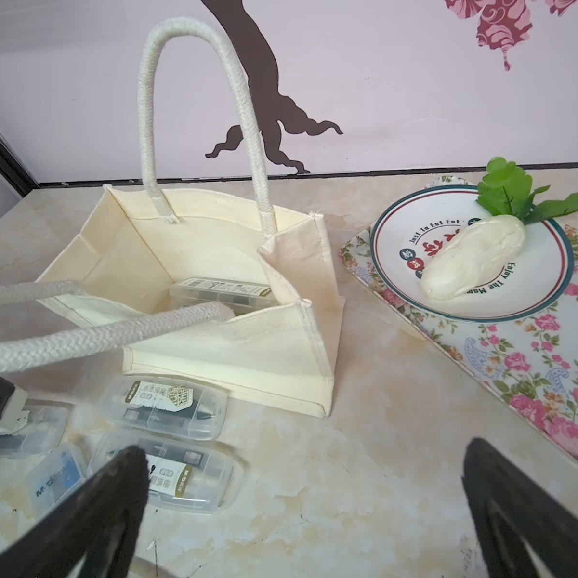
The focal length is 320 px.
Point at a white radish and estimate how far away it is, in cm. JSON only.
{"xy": [473, 257], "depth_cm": 31.3}
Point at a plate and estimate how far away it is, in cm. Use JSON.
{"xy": [425, 219], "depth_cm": 41.4}
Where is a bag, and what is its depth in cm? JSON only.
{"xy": [155, 237], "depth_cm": 34.3}
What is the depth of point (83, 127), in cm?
60.8
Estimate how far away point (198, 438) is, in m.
0.295
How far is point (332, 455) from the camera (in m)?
0.275
